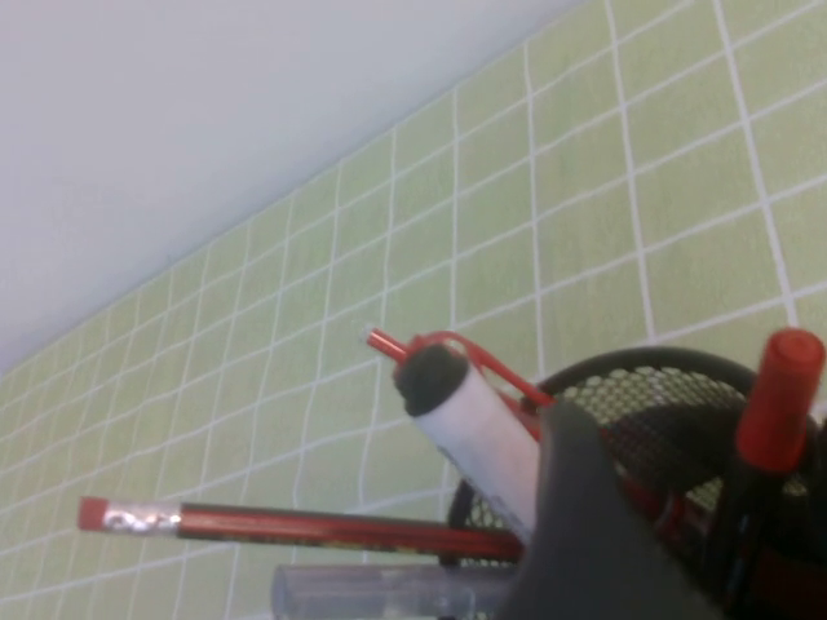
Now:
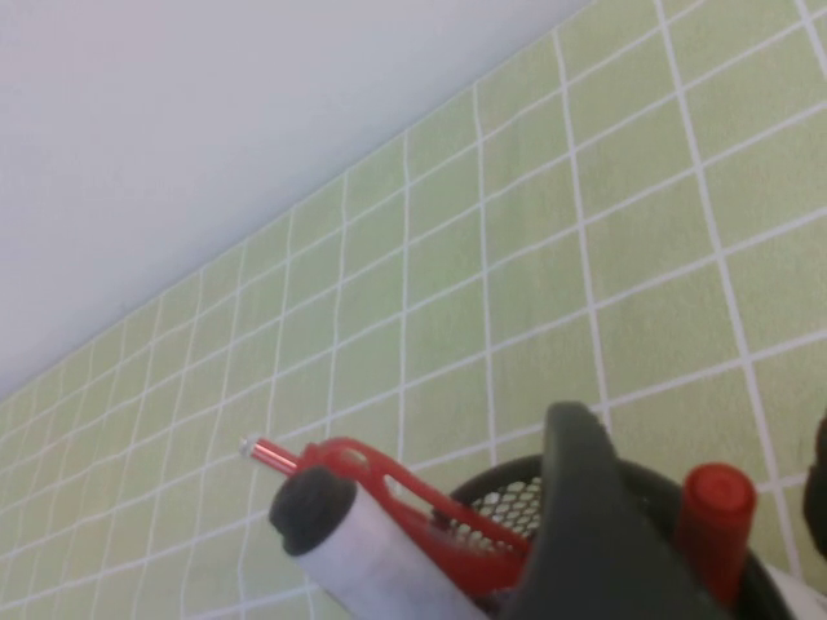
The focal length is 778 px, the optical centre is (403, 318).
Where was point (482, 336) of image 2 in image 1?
[531, 279]
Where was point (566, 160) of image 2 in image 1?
[616, 115]
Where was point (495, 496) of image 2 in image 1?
[572, 391]
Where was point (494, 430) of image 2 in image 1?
[543, 365]
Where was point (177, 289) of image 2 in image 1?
[224, 240]
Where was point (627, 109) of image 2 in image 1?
[677, 66]
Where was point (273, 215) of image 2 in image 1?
[320, 169]
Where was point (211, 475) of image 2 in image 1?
[263, 411]
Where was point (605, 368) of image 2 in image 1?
[652, 307]
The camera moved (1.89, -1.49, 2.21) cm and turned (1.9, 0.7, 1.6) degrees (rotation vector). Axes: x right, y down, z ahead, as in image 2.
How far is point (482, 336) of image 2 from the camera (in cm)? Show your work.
Same point in image 1: (531, 279)
Lens distortion: small
With the camera's turn undone = (531, 279) rotated by (-1.9, -0.7, -1.6) degrees = (520, 301)
Parallax in x = 520 - 482 = 38 px
Pixels from centre = 520 - 403 = 117 px
Depth = (focal length · move right - pixels from centre · move ahead) / parallax = (778 · 1.89 - 117 · 2.21) / 38 = (1470.42 - 258.57) / 38 = 1211.85 / 38 = 31.9 cm
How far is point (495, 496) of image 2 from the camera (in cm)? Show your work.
Same point in image 1: (572, 391)
Lens distortion: small
With the camera's turn undone = (572, 391) rotated by (-1.9, -0.7, -1.6) degrees = (565, 412)
Parallax in y = 412 - 496 = -84 px
Pixels from centre = 412 - 318 = 94 px
Depth = (focal length · move down - pixels from centre · move ahead) / parallax = (778 · (-1.49) - 94 · 2.21) / (-84) = (-1159.22 - 207.74) / (-84) = -1366.96 / (-84) = 16.3 cm
